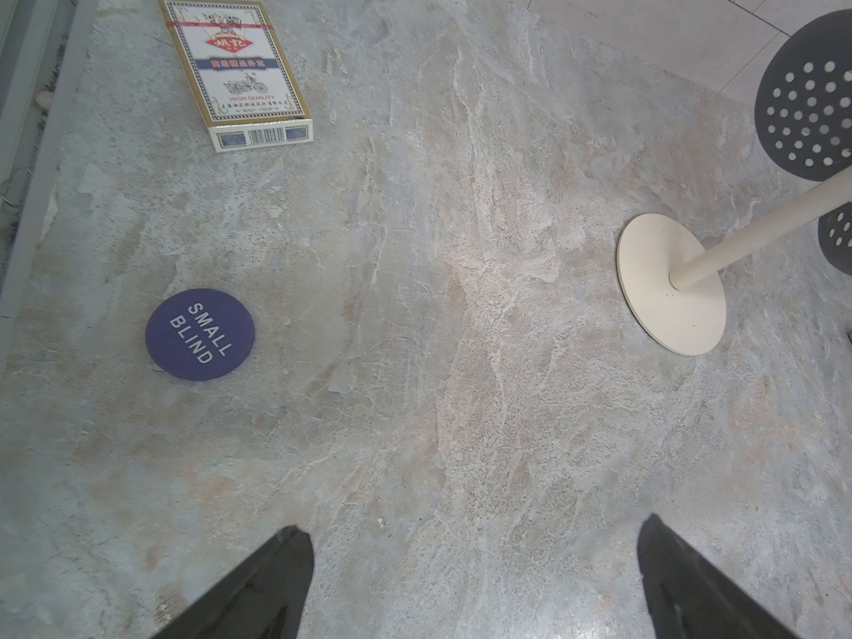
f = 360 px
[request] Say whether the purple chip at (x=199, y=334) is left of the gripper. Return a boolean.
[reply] True
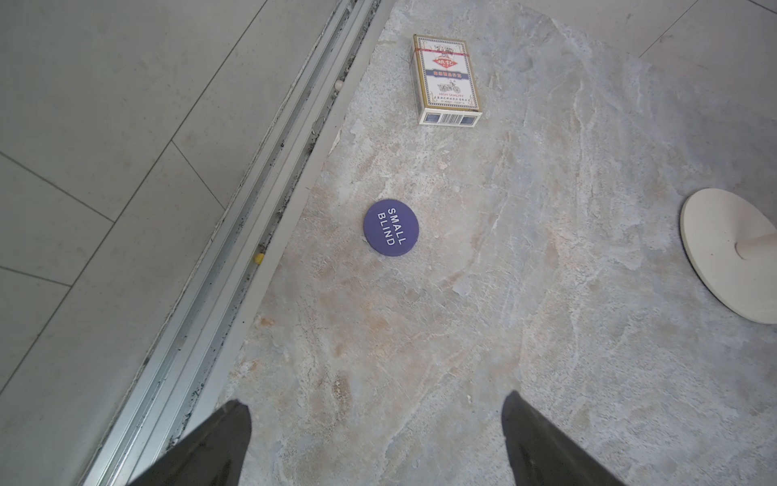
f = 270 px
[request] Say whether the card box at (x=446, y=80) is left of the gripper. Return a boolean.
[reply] False
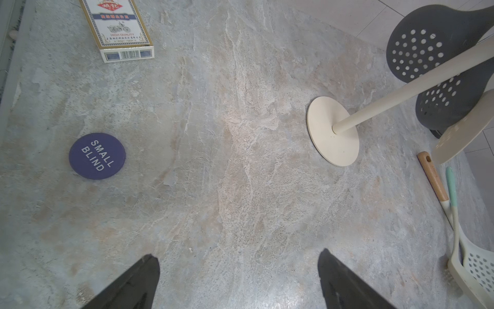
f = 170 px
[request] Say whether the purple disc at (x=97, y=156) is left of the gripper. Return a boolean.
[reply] True
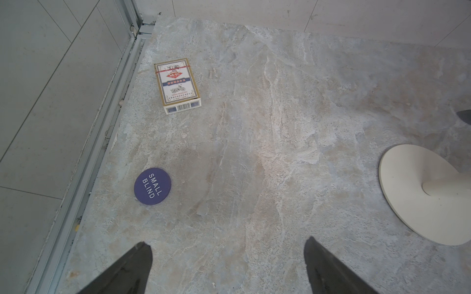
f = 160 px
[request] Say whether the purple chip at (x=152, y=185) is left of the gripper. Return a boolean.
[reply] True
